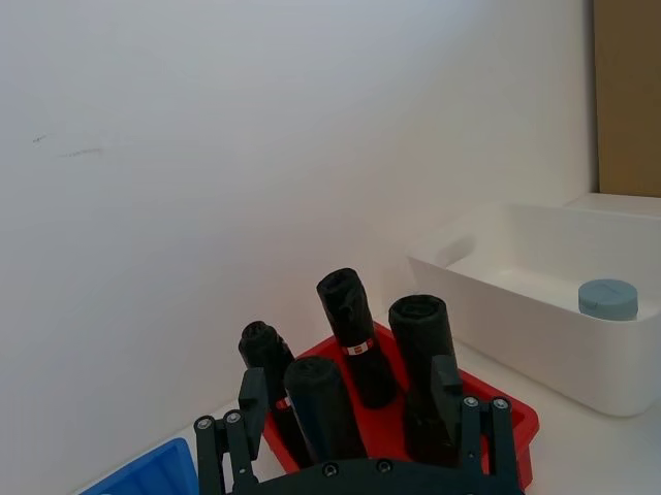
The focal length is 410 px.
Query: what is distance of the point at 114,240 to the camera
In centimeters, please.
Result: 44 cm
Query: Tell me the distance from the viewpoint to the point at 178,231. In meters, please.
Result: 0.47 m
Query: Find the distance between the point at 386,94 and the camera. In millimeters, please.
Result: 577 mm
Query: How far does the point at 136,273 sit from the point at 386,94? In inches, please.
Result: 16 in
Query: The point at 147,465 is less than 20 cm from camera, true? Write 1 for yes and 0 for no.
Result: 0
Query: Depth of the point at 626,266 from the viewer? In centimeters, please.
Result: 47 cm
